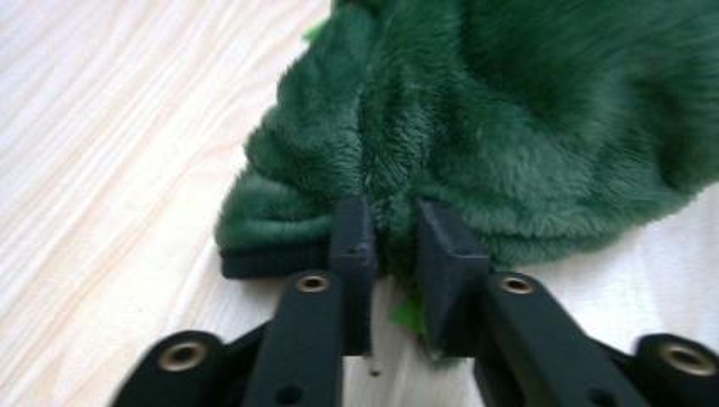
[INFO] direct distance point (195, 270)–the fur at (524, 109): 125 millimeters
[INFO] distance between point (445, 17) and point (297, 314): 94 millimeters
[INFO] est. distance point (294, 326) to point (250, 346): 13 millimeters
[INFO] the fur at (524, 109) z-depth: 108 millimeters
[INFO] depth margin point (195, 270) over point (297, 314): 74 millimeters
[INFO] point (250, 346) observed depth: 67 millimeters
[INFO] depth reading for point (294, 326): 60 millimeters
